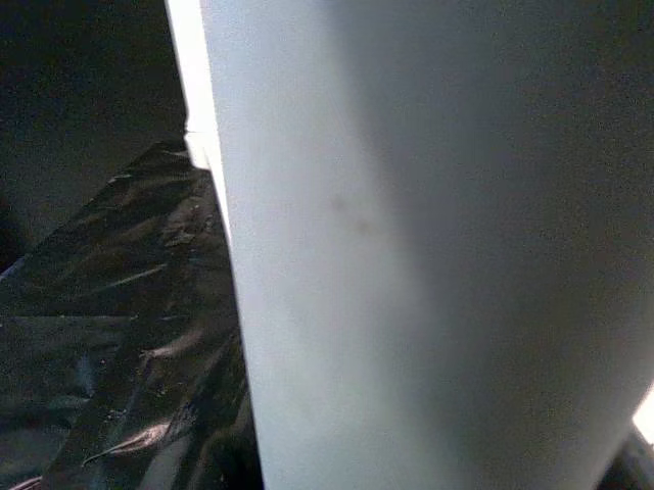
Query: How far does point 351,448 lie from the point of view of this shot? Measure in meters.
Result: 0.088 m
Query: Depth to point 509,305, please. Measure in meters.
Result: 0.069 m
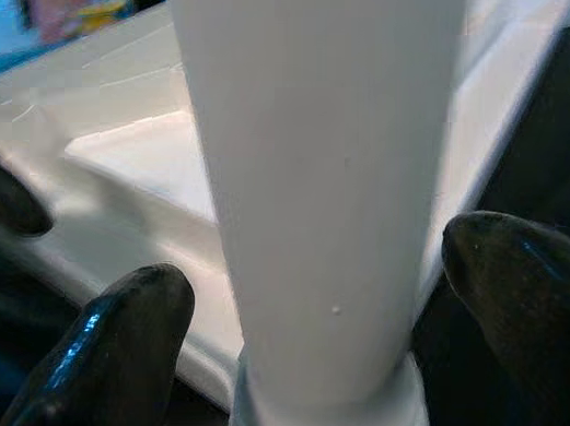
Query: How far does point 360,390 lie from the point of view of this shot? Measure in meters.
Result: 0.092 m
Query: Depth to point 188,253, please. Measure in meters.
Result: 0.193 m
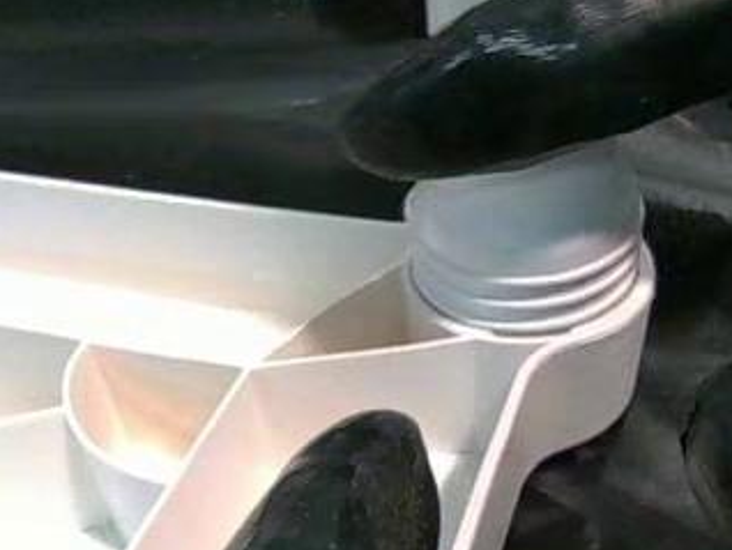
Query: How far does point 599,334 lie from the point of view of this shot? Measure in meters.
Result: 0.177 m
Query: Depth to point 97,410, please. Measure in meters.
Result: 0.193 m
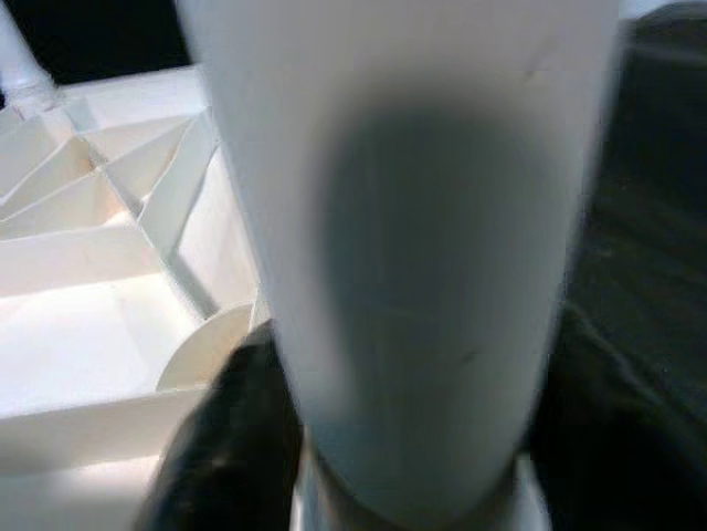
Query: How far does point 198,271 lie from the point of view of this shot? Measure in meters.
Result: 0.223 m
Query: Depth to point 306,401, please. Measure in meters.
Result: 0.063 m
